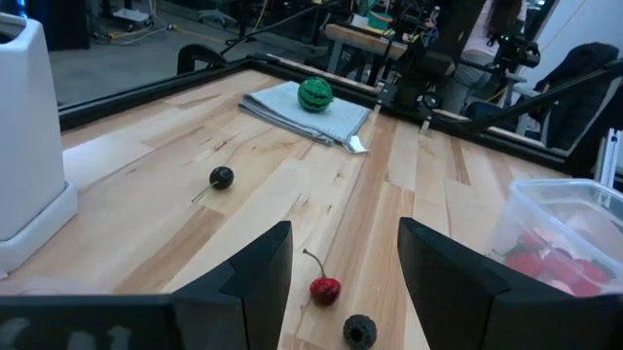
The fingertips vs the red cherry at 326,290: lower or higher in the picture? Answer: Higher
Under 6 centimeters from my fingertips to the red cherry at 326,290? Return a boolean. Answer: False
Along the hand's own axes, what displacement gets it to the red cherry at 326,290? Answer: 0.1 centimeters to the left, 10.7 centimeters down, 10.0 centimeters forward
